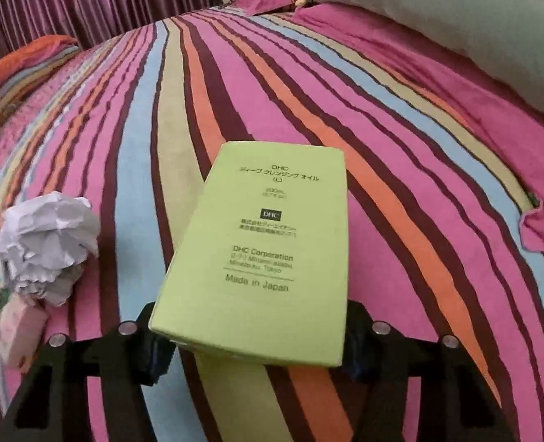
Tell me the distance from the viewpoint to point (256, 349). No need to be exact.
7 cm
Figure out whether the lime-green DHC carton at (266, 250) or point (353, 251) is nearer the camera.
the lime-green DHC carton at (266, 250)
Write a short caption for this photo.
Gripper at a box on striped fabric
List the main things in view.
A yellow-green DHC box, a crumpled white ball, a pinkish object at the left edge, colorful striped fabric and two black gripper fingers.
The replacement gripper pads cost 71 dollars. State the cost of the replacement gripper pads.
71 dollars
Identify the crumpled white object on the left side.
It looks like a crumpled ball of white paper.
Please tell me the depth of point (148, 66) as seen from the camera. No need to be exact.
34 cm
